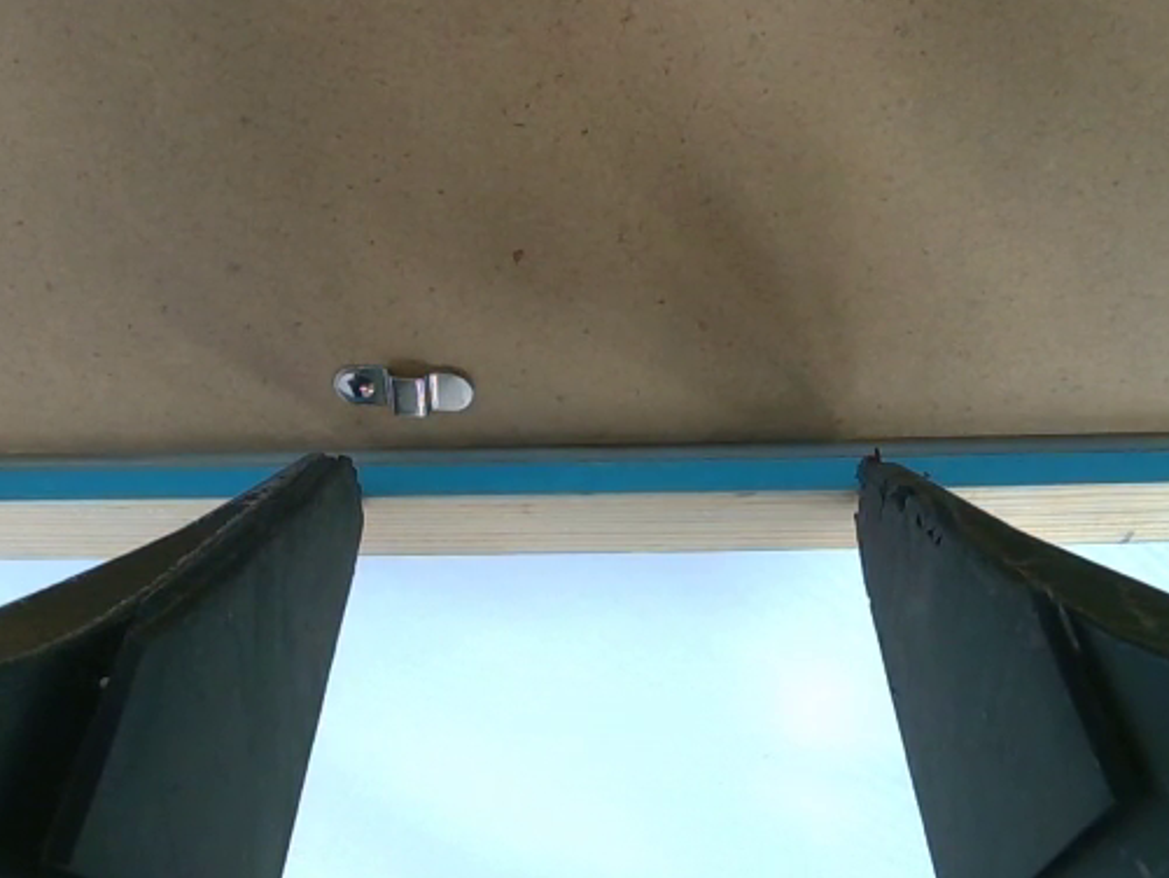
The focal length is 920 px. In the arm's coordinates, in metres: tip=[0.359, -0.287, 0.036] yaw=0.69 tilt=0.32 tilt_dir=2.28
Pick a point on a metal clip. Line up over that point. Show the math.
Metal clip: at (442, 393)
Spot straight below the gripper: (607, 436)
Gap right in the picture ≈ -0.028 m
Gap up in the picture ≈ 0.009 m
Picture right, in the arm's axes = (cos(yaw), sin(yaw)) = (cos(0.69), sin(0.69)) = (0.771, 0.637)
Picture up, in the arm's axes = (-sin(yaw), cos(yaw)) = (-0.637, 0.771)
Move = gap right × picture right + gap up × picture up = -0.028 × (0.771, 0.637) + 0.009 × (-0.637, 0.771) = (-0.027, -0.011) m
New position = tip + move = (0.359, -0.287) + (-0.027, -0.011) = (0.332, -0.298) m
Length of the move = √((-0.027)² + (-0.011)²) = 0.029 m
Lined up before moving (within 0.02 m)? 0.029 ≥ 0.02, so no
